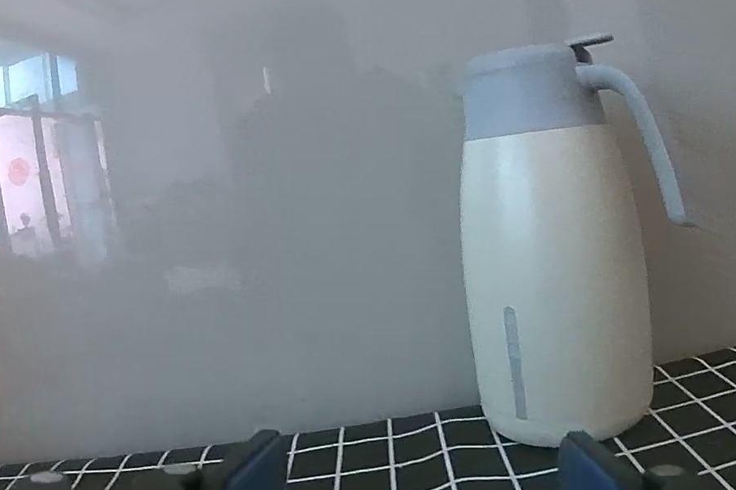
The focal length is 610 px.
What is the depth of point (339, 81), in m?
0.468
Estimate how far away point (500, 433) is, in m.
0.424
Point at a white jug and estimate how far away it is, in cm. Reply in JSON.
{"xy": [557, 283], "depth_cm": 37.2}
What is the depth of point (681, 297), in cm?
51.2
